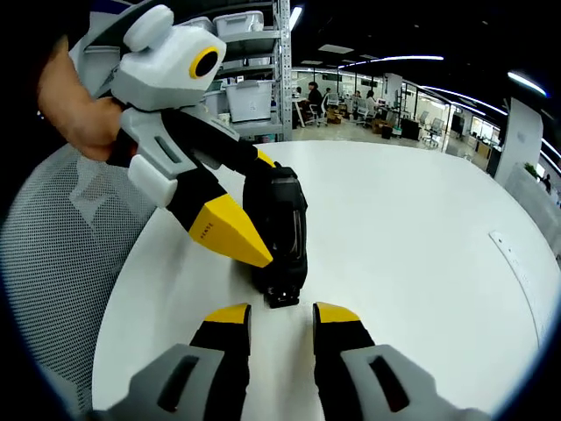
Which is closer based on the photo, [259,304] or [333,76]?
[259,304]

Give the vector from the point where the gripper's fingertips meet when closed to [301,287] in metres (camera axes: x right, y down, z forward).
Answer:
(0.010, -0.005, 0.014)

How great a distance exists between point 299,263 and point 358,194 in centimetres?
18.9

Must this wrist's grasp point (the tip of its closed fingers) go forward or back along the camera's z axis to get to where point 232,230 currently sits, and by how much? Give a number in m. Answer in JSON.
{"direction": "back", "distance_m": 0.032}

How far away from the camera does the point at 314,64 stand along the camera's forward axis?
4489 millimetres

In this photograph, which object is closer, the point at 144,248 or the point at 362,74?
the point at 144,248

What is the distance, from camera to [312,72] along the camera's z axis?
458.1cm

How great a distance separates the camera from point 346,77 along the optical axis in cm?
461.5

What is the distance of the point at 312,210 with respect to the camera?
9.60 inches

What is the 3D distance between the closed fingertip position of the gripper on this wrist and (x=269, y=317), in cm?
2.7

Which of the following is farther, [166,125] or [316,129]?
[316,129]

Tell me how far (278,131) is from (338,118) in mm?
4225

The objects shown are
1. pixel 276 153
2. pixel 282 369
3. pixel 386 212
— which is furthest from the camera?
pixel 276 153

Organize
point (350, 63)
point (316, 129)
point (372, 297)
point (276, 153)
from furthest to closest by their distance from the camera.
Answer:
point (350, 63), point (316, 129), point (276, 153), point (372, 297)

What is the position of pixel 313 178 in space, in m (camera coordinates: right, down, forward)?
(0.052, -0.066, 0.316)

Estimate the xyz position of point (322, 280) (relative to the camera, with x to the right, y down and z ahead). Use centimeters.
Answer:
(3.5, 5.9, 16.0)

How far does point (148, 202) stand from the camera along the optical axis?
260mm

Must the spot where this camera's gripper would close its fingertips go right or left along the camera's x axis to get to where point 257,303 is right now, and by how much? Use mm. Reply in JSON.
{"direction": "left", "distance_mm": 26}

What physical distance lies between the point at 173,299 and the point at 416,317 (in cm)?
22.6

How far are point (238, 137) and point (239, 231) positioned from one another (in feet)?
0.405

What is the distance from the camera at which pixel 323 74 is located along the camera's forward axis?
4.622m

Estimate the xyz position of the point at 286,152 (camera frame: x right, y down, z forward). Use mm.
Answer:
(6, -155, 432)

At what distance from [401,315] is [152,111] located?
25.5 cm

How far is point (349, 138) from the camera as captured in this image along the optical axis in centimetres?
332.6

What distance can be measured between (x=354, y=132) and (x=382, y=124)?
0.817 meters

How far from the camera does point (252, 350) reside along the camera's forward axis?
11.0 cm

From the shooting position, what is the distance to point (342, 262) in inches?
6.86
